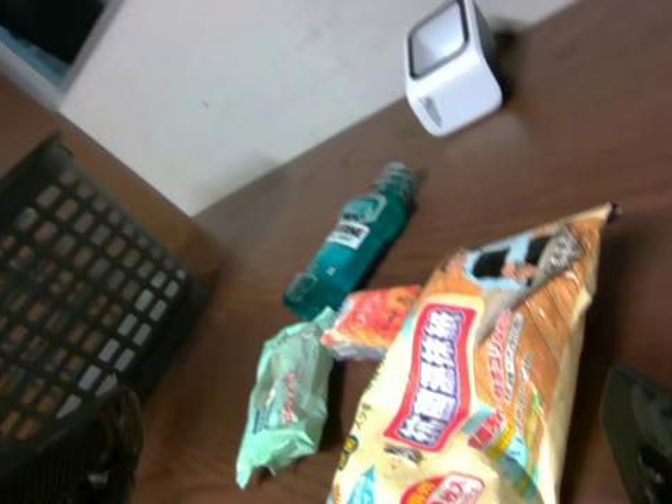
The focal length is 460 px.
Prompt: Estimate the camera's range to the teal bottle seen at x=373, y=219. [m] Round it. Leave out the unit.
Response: 0.40

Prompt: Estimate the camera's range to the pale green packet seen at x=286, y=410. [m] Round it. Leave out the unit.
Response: 0.31

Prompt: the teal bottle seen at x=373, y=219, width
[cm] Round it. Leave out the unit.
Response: 5

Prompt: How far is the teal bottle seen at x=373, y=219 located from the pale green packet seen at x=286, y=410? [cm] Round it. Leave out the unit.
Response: 18

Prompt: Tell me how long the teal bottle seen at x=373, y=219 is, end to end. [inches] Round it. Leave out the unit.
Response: 7

